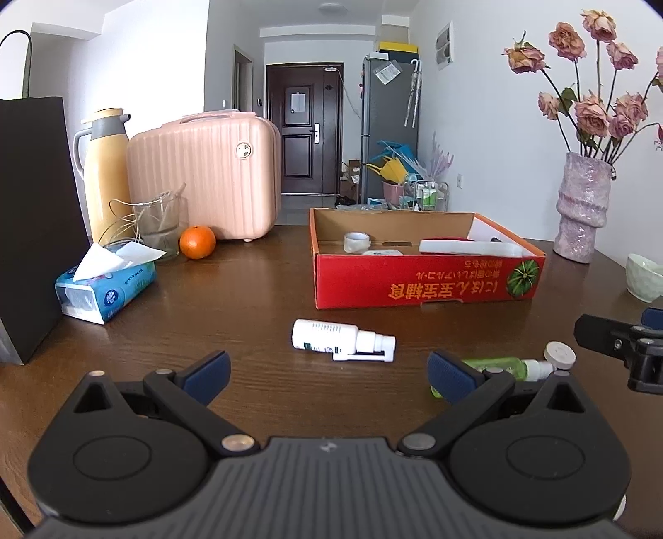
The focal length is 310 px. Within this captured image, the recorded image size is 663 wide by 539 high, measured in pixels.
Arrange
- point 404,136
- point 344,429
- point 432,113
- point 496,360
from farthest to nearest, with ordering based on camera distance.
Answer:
1. point 404,136
2. point 432,113
3. point 496,360
4. point 344,429

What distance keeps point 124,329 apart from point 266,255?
0.902 feet

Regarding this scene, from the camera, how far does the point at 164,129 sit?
18.52 inches

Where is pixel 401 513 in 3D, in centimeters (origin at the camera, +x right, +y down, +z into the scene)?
(1.2, 3.9, 3.9)

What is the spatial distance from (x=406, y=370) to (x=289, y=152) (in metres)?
4.770

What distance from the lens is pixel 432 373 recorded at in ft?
0.415

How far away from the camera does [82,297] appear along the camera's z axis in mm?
299

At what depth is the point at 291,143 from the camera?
447.7 centimetres

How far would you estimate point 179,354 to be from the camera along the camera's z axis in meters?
0.285

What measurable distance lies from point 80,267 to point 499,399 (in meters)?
0.419

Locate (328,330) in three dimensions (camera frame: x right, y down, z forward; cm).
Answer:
(-0.1, 5.0, 28.8)

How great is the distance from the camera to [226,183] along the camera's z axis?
517 millimetres

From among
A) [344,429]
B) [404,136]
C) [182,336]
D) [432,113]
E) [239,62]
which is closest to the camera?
[344,429]

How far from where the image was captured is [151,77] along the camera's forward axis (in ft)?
6.931

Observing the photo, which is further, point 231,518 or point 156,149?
point 156,149

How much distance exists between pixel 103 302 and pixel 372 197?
2.991 meters

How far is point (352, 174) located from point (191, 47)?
2520 mm

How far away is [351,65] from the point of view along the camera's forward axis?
12.667 feet

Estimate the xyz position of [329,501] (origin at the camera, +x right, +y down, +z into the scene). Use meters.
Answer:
(0.000, 0.038, 0.042)

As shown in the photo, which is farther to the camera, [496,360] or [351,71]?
[351,71]

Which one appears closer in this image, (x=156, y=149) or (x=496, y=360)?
(x=496, y=360)

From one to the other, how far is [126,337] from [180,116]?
275.5cm

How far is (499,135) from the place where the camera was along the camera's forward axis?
1.254m
